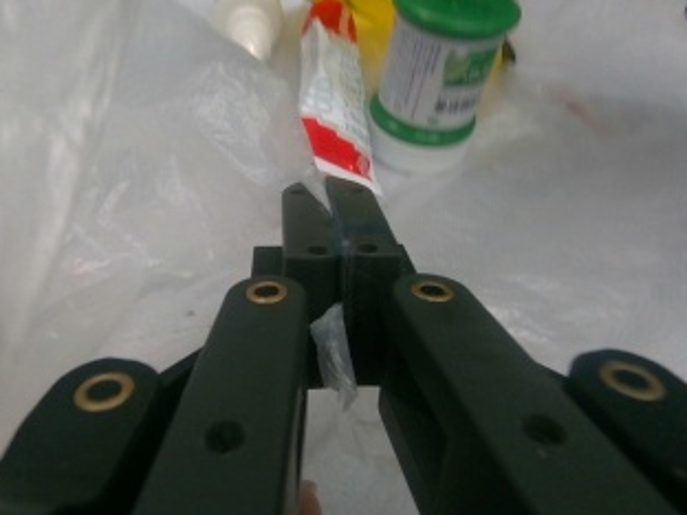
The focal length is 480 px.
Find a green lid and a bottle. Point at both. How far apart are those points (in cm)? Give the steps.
Green lid: pixel (454, 12), depth ≈ 15.4 cm
Bottle: pixel (247, 16), depth ≈ 21.6 cm
Offset in the image plane ≈ 7.9 cm
Depth offset = 21.6 − 15.4 = 6.2 cm
Distance = √(offset in the image plane² + depth offset²) = √(7.9² + 6.2²) = 10.0 cm
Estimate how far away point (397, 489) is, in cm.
11.0
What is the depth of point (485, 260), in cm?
15.6
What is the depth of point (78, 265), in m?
0.15
